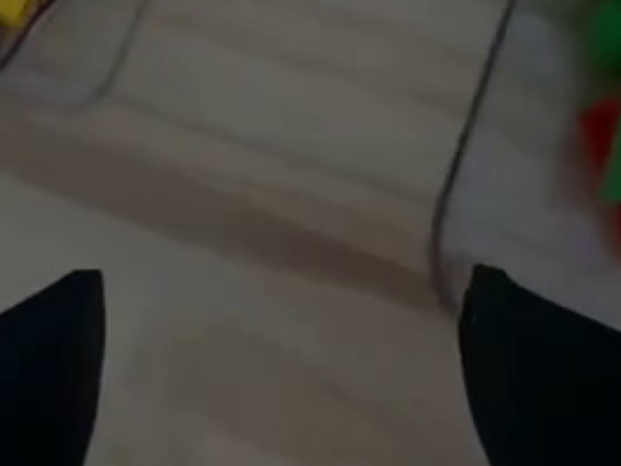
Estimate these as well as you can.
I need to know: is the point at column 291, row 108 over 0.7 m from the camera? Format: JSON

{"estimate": false}

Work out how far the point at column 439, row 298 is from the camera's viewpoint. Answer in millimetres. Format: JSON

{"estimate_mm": 315}

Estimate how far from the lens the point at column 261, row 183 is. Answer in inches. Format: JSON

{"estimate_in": 12.5}

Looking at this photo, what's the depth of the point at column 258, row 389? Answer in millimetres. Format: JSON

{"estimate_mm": 320}

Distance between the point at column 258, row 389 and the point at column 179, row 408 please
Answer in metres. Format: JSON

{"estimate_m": 0.035}

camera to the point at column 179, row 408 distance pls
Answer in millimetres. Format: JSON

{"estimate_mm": 322}

